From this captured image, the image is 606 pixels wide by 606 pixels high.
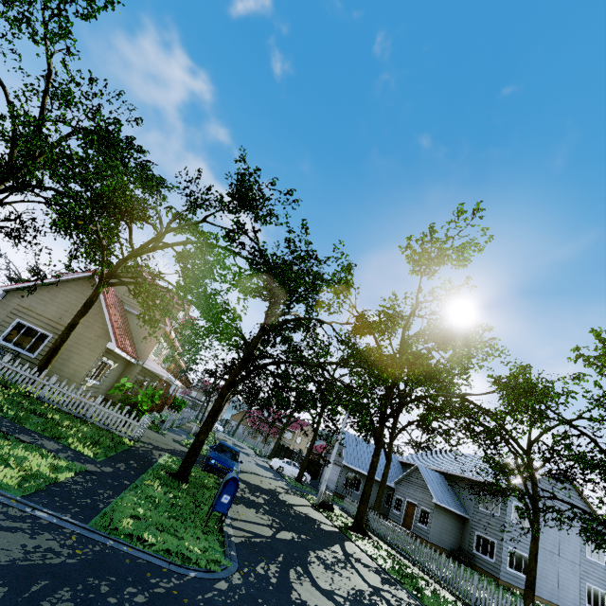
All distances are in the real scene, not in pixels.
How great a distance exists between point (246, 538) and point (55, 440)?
6171 mm

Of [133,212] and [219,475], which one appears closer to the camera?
[219,475]

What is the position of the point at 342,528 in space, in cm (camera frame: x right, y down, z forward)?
(212, 1217, 1633)

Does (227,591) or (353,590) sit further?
(353,590)

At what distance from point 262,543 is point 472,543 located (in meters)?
24.3

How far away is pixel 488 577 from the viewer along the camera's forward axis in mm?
21453

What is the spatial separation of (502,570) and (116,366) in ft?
98.4

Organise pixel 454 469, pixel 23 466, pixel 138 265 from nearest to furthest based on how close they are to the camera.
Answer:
pixel 23 466, pixel 138 265, pixel 454 469

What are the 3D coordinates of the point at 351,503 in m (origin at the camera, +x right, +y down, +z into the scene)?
(3.88, 15.92, 24.09)

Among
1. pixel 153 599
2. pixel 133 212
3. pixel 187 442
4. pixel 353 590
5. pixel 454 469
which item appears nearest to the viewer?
pixel 153 599

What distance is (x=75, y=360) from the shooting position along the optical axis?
16.4 m

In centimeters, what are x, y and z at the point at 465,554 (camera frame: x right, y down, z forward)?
(1275, 1974, 2380)

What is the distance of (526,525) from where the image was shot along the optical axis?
75.2 ft

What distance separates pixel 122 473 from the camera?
8.83 m

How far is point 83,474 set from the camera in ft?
24.6

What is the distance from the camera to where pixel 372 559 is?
12.8 m

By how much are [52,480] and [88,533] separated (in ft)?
6.44

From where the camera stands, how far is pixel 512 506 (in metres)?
23.1

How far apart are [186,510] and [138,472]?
2.54 meters

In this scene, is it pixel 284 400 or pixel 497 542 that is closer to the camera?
pixel 284 400

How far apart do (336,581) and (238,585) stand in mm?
4079

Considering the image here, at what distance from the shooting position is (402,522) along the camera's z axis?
27.7 m

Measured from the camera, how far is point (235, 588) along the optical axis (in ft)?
18.4
